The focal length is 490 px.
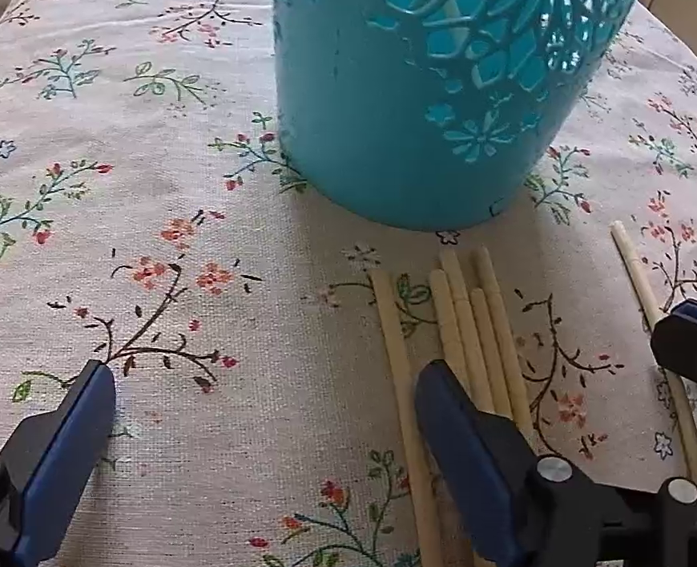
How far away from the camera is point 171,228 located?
14.4 centimetres

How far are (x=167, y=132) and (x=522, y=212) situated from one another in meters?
0.134

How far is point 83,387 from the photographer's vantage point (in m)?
0.095

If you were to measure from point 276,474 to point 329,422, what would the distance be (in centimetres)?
1.9

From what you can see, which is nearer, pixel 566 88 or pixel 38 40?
pixel 566 88

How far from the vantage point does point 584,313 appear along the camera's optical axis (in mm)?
154

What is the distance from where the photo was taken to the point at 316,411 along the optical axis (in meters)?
0.124

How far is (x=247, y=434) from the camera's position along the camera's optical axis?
11.7 cm

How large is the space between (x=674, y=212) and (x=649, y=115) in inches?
3.01

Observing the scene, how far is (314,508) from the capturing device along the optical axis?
0.361 ft

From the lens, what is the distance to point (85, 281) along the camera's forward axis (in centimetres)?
13.1

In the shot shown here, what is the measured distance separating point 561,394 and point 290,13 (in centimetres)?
13.3

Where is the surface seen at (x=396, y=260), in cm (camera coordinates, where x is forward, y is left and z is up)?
(15.5, -1.5, 0.7)

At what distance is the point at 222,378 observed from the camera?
123 millimetres

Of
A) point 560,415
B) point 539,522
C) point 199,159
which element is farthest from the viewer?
point 199,159

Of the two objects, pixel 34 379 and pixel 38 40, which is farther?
pixel 38 40

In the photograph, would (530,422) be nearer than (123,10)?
Yes

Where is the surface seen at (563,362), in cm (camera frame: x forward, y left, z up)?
(14.3, -6.8, -2.5)

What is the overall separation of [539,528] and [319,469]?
6.0 cm

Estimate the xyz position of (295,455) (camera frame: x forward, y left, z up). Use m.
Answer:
(0.116, 0.012, -0.042)

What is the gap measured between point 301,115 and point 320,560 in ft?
0.409

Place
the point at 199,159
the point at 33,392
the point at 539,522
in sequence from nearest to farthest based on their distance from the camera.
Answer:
1. the point at 539,522
2. the point at 33,392
3. the point at 199,159

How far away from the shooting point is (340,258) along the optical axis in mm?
151
